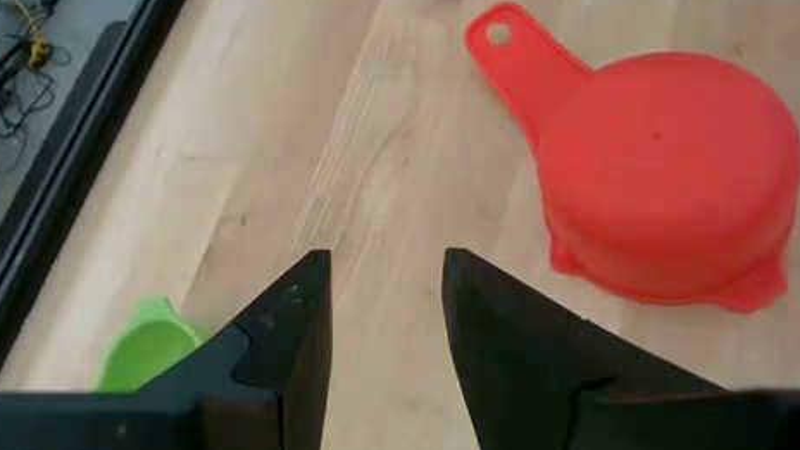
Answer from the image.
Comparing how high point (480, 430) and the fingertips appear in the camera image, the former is lower.
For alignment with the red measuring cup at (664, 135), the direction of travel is right.
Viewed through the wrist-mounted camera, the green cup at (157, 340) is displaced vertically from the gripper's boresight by 9 centimeters down.
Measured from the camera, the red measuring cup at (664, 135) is 16 centimeters away.
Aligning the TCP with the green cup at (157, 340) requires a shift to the left.
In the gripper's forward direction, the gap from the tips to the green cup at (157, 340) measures 10 centimeters.
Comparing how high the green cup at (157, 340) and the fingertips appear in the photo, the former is lower.
